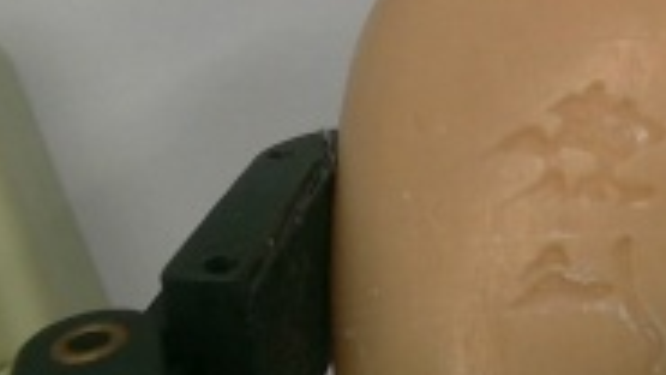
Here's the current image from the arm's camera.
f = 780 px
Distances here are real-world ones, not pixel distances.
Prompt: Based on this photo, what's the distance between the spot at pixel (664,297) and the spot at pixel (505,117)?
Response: 2.4 cm.

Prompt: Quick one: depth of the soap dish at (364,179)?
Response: No soap dish in this image.

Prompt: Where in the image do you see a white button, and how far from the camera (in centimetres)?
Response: Can't see any white button.

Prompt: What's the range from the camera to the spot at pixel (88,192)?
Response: 18.6 cm.

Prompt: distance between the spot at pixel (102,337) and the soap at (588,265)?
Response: 4.4 cm.

